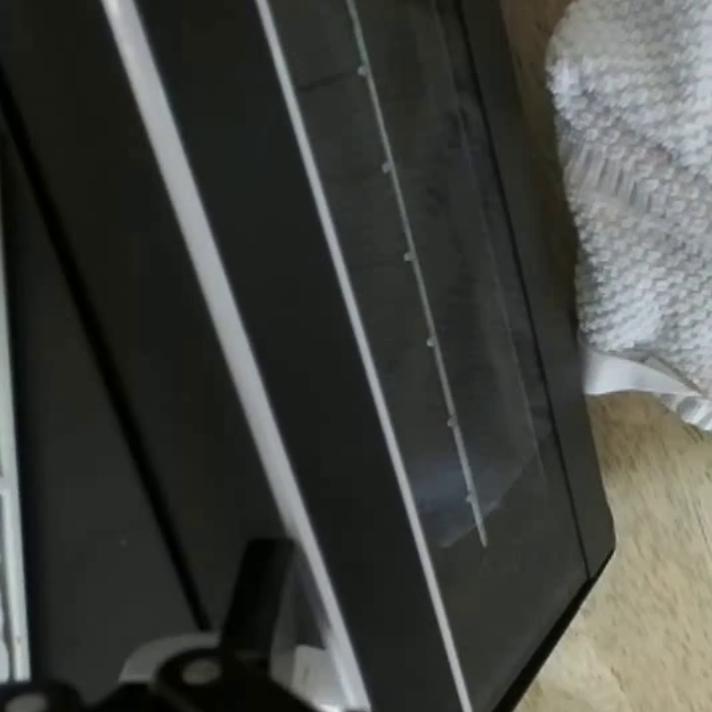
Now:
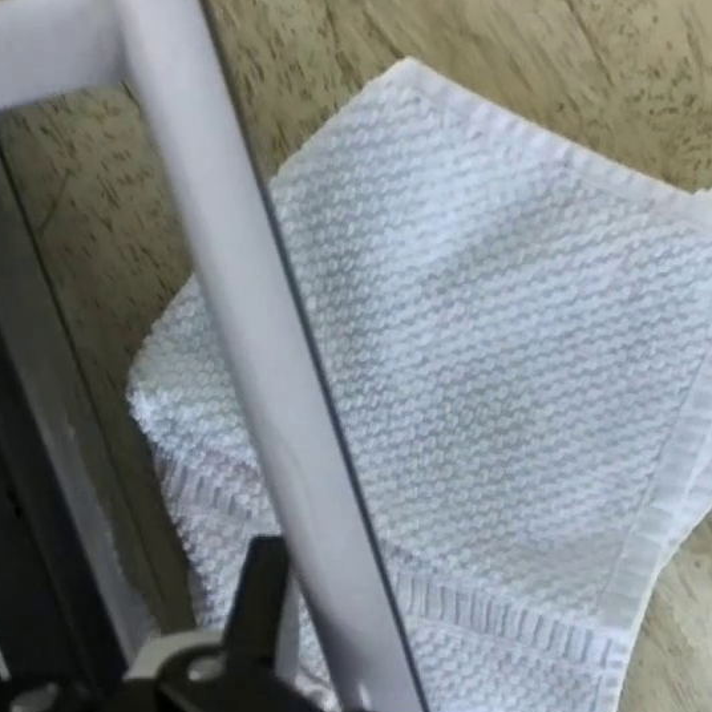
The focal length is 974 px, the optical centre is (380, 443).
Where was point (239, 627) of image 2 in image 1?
on the gripper
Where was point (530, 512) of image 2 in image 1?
out of view
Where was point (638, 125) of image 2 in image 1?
out of view
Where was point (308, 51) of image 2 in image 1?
out of view
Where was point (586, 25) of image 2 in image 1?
out of view
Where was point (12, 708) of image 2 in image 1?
on the gripper
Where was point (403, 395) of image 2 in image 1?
out of view
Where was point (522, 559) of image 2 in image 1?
out of view
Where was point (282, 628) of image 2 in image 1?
on the gripper
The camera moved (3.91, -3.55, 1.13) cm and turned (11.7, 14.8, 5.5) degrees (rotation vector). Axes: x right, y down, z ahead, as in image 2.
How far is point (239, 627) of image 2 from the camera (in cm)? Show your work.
Same point in image 1: it moves with the camera, so can't triangulate
Depth: about 12.8 cm
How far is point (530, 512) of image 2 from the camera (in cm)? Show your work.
Same point in image 1: out of view, so can't triangulate
Depth: about 29.2 cm
